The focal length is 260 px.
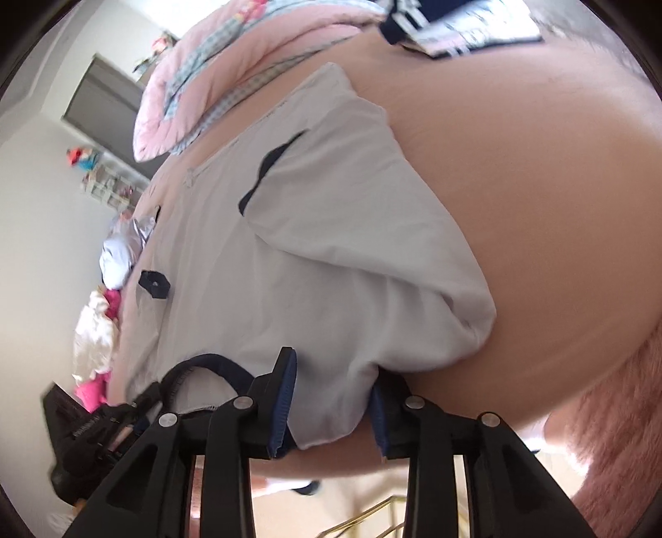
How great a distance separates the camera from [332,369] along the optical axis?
111mm

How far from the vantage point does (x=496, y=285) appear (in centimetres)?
9.4

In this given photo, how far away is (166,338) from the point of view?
0.224 m

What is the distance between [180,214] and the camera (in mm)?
356

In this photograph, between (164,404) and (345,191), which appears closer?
(345,191)

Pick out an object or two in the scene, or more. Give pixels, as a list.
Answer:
- navy collar (207, 364)

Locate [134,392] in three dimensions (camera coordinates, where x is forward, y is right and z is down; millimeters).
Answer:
(243, -262, 139)

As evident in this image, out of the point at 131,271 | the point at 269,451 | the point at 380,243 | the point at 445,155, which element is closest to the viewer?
the point at 269,451

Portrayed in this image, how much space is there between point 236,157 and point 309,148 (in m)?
0.204

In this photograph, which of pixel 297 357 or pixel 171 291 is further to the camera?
pixel 171 291

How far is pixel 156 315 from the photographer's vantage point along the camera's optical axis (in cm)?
24.9

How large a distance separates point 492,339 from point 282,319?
106 millimetres

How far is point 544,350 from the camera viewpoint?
0.239 ft

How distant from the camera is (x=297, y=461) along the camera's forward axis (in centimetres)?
11.4

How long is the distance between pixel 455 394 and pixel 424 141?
159 mm

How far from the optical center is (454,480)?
0.043 m

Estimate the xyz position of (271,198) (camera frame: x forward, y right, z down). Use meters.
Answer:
(0.172, -0.043, -0.064)

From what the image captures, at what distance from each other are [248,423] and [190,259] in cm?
23.8
